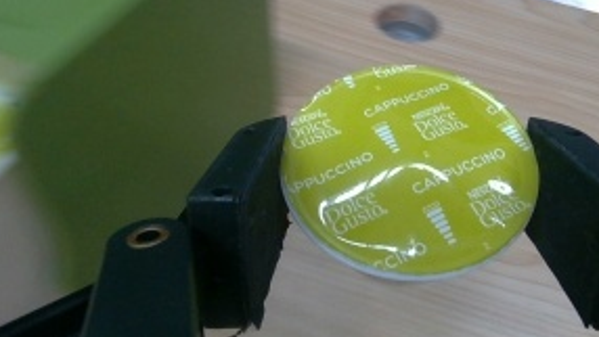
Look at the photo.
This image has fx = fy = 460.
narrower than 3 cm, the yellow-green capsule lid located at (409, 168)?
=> no
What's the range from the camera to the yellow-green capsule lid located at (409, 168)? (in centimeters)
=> 8.2 cm
